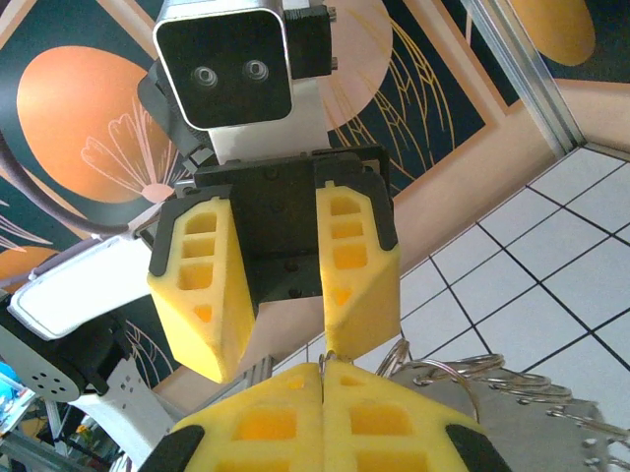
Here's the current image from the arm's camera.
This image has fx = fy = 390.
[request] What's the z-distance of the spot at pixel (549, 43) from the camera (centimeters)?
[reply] It's roughly 55.3 cm from the lens.
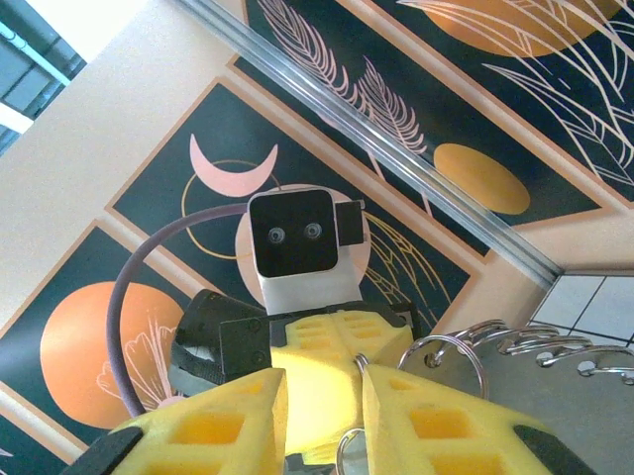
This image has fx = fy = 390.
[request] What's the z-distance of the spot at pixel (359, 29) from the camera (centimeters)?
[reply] It's roughly 52.1 cm from the lens.
